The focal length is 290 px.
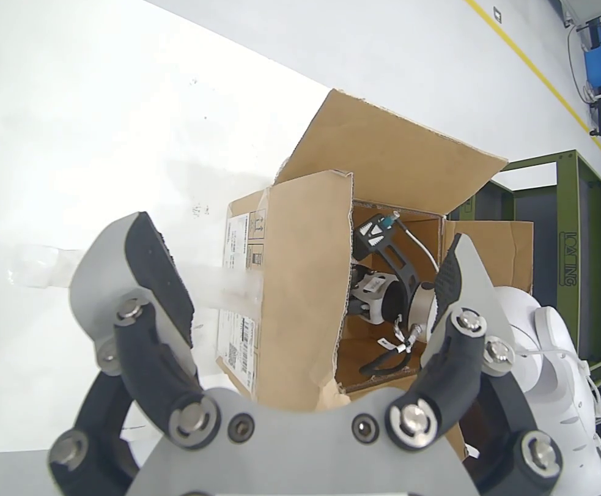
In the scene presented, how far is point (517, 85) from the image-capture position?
7.681 ft

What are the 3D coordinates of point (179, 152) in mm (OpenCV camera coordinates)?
(-174, -136, 409)

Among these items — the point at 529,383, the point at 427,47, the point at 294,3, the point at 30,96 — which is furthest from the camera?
the point at 427,47

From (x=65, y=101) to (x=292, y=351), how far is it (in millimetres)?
399

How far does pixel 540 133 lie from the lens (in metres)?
2.59

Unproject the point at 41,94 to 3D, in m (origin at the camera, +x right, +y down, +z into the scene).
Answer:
(-0.313, -0.183, 0.325)

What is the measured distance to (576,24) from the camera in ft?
10.46

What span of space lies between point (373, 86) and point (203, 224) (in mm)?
1395

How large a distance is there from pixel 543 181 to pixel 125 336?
339.2 centimetres

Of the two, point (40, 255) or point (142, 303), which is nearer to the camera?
point (142, 303)

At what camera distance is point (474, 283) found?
99 millimetres

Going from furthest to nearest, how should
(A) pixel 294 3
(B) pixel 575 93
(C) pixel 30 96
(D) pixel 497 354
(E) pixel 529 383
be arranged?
(B) pixel 575 93 > (A) pixel 294 3 > (C) pixel 30 96 > (E) pixel 529 383 > (D) pixel 497 354

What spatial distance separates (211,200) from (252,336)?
0.721 ft

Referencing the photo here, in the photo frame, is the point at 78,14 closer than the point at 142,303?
No

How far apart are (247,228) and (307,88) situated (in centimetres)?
31.9

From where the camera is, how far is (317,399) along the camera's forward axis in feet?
0.76

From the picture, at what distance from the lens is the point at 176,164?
40.8cm

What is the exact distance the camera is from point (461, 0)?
1.90 m

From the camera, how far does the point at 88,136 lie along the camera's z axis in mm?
353

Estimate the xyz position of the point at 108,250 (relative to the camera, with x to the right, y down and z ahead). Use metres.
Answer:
(-0.061, 0.001, 0.092)

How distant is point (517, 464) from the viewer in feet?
0.21

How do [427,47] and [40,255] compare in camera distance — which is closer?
[40,255]

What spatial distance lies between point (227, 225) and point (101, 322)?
36.0 centimetres
